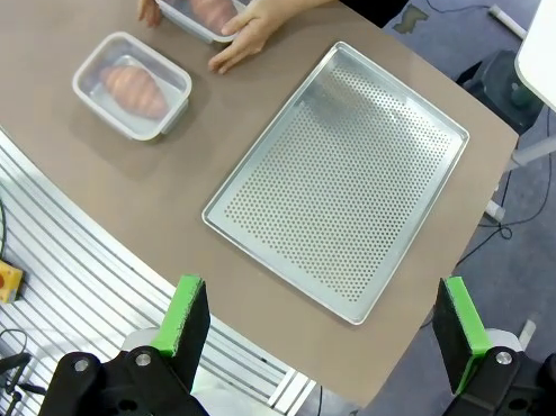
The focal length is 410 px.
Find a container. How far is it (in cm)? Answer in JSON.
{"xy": [120, 48], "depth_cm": 62.8}
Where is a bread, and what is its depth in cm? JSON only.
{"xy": [213, 8], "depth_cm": 66.4}
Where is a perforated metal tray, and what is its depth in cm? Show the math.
Pixel: (328, 200)
Edge pixels: (268, 128), (415, 231)
Span in pixels = √((415 − 268)² + (231 − 128)²) = 179 px
Real span ≈ 30.4 cm
Distance = focal length × real span / span in pixels = 410 × 30.4 / 179 = 69.6 cm
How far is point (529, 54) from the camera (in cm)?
83.0
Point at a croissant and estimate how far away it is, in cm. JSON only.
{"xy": [131, 84], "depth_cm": 60.9}
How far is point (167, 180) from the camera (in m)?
0.626
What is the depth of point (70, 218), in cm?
70.3
